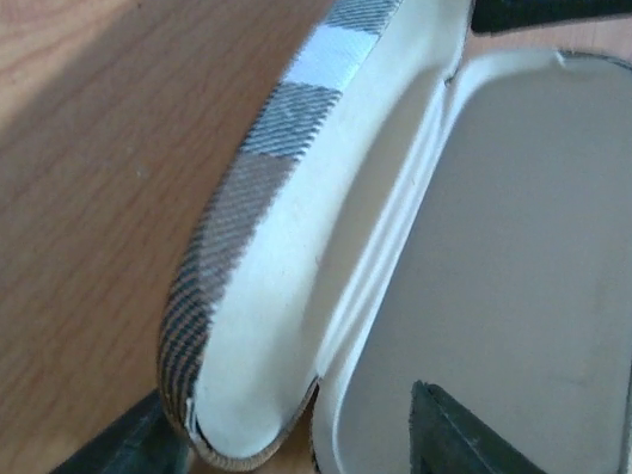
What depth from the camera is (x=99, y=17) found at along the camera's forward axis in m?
0.111

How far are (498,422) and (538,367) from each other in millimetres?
16

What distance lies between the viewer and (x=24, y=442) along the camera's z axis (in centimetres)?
8.2

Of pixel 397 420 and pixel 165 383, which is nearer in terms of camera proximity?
pixel 165 383

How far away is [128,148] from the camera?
10.6cm

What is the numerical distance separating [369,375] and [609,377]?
51 millimetres

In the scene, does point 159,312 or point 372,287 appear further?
point 372,287

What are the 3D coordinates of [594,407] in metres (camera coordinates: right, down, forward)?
(0.058, 0.036, 0.100)

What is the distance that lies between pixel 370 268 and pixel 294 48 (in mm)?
70

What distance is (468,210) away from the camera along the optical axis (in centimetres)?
13.5

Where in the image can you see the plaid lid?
(270, 195)

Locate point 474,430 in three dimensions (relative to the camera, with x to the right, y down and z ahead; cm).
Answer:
(2.4, 3.0, 7.3)

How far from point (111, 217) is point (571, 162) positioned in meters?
0.124

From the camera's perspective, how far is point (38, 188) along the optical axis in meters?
0.094

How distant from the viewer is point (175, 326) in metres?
0.062

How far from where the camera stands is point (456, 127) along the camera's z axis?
15.0 centimetres

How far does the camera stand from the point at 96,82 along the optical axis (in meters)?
0.106
